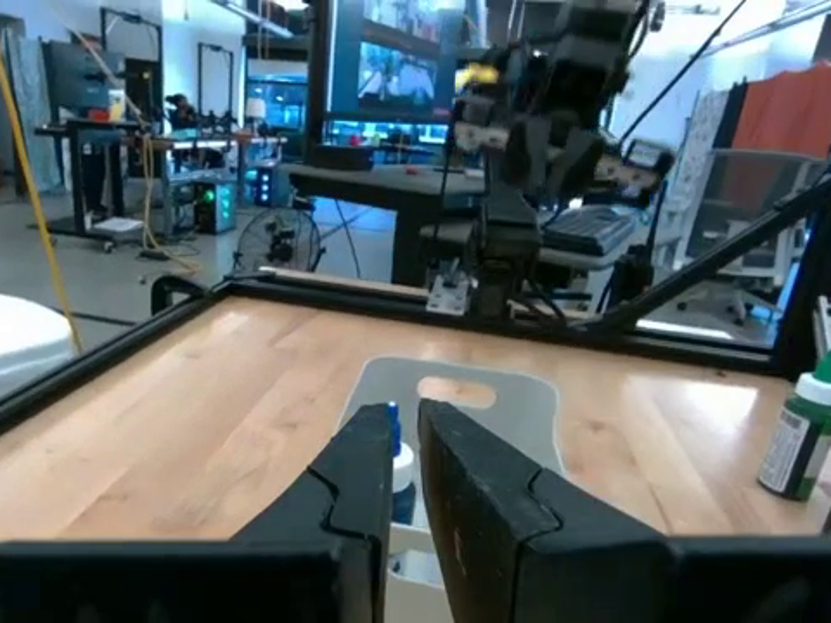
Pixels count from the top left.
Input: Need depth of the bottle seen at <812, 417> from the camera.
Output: 0.408 meters, roughly.
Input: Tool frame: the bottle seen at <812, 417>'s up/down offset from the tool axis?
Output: Go 0.153 meters down.
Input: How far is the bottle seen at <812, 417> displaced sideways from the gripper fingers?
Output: 0.330 meters right or so.
